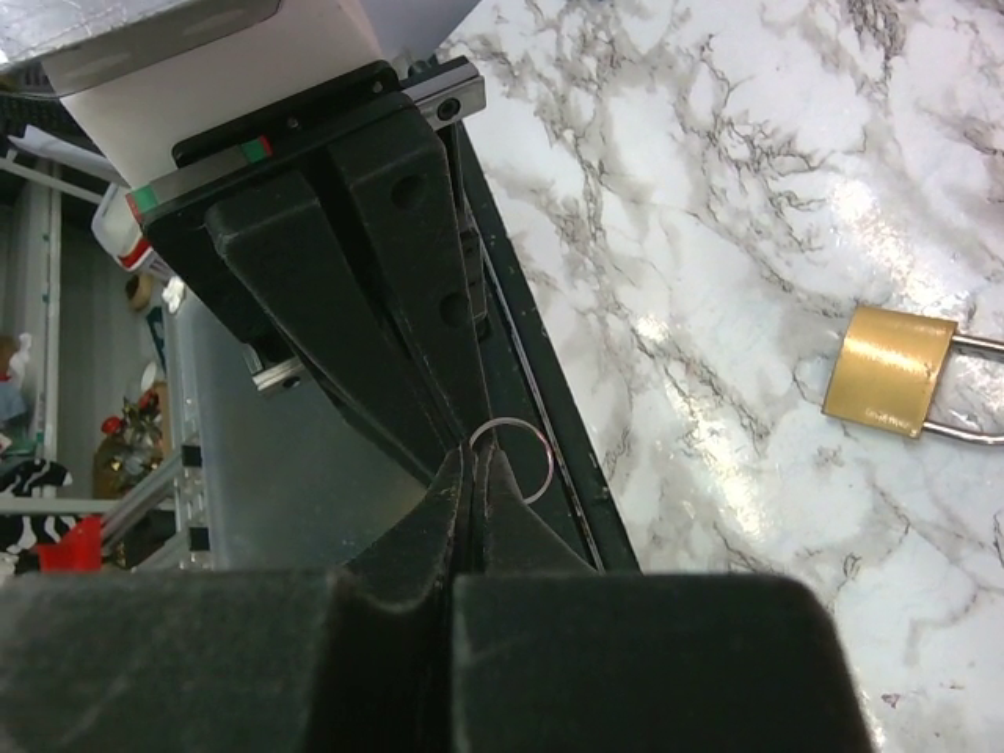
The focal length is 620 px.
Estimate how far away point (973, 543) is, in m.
0.313
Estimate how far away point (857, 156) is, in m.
0.382
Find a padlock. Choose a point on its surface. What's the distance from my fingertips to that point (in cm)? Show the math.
Where the fingertips would meet: pixel (480, 461), depth: about 14.9 cm
Padlock: pixel (894, 374), depth: about 33.3 cm
Forward = object depth - fingertip depth = 33.3 - 14.9 = 18.4 cm
Right of the fingertips: about 21.9 cm
Down from the fingertips: about -2.3 cm
Distance = sqrt(forward^2 + right^2 + down^2) = sqrt(18.4^2 + 21.9^2 + (-2.3)^2) = 28.7 cm
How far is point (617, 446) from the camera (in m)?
0.449
